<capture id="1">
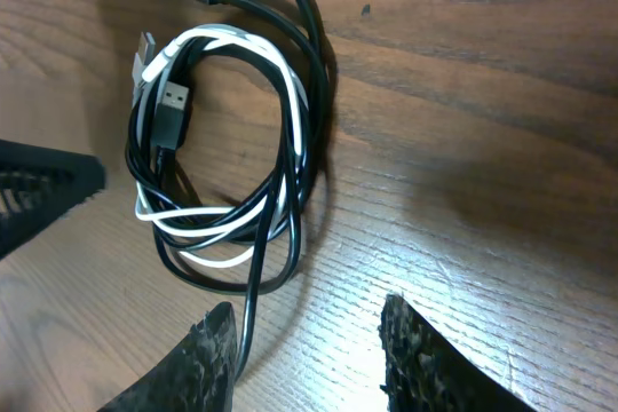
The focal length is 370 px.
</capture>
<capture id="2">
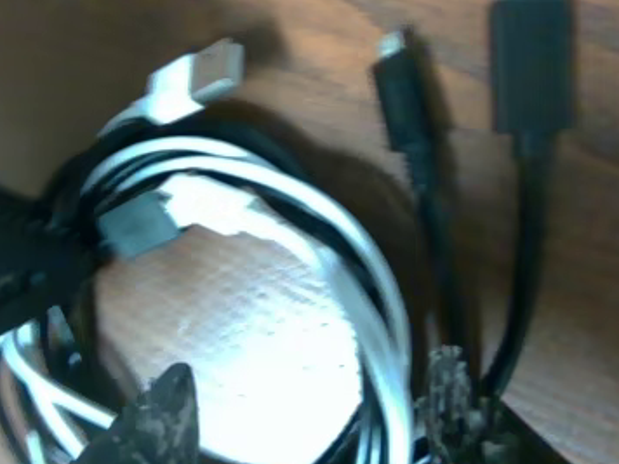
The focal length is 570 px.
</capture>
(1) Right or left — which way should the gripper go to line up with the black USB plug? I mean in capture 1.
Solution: Left.
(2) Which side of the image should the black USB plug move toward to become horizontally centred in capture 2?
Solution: Left.
